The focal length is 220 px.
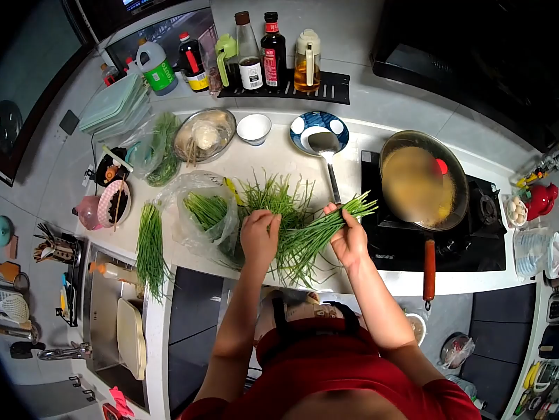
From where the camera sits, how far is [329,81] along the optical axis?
1.888 ft

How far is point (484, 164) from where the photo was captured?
758mm

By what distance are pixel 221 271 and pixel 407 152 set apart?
0.697 metres

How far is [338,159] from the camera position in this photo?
0.767 metres

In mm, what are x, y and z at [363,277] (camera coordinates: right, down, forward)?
(156, 127, 368)

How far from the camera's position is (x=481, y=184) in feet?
2.128

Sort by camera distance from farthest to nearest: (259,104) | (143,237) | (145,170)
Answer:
(259,104) > (143,237) > (145,170)

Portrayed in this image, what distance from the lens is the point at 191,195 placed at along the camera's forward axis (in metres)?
0.727

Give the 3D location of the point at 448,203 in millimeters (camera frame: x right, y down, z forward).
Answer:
(485, -20, 482)

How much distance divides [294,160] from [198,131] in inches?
15.40

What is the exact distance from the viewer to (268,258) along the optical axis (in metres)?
0.409

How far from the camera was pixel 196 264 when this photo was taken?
25.85 inches

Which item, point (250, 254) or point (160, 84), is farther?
point (160, 84)

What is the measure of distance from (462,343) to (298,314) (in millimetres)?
1592

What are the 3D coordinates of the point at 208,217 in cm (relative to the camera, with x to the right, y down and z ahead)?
(-23.0, 2.3, 67.3)

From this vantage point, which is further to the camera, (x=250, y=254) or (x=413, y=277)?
(x=413, y=277)

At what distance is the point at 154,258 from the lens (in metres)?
0.648

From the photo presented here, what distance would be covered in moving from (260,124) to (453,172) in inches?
26.42

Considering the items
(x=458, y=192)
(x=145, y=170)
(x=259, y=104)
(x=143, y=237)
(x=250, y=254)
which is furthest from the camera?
(x=259, y=104)

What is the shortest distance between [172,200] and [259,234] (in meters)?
0.466

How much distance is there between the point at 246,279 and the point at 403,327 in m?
0.323

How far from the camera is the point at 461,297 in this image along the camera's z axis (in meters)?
1.189

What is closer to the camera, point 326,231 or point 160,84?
point 326,231
